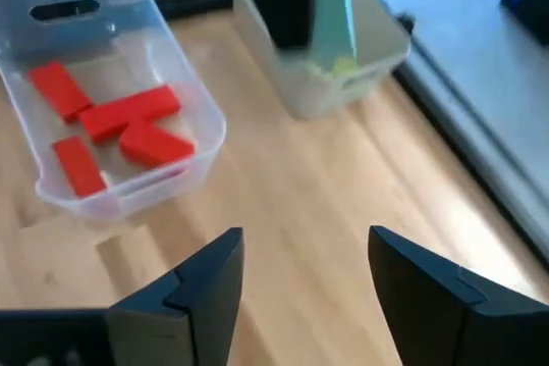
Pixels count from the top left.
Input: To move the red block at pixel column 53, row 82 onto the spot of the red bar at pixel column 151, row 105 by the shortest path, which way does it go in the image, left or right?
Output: Right
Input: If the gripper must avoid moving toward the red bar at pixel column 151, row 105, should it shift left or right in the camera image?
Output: Right
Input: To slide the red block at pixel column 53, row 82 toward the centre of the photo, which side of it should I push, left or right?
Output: Left
